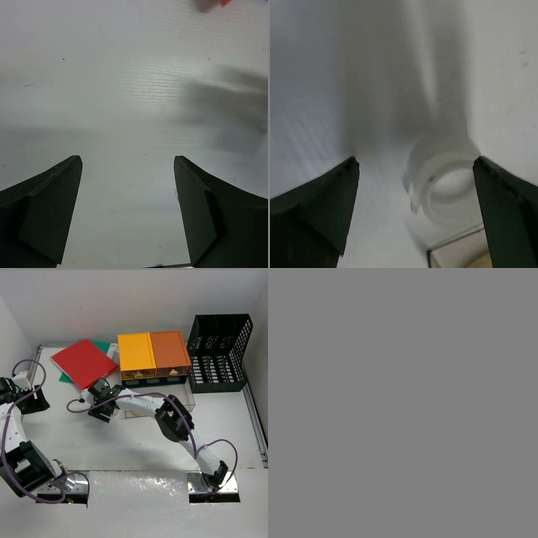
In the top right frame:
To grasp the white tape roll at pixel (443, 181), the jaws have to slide right.
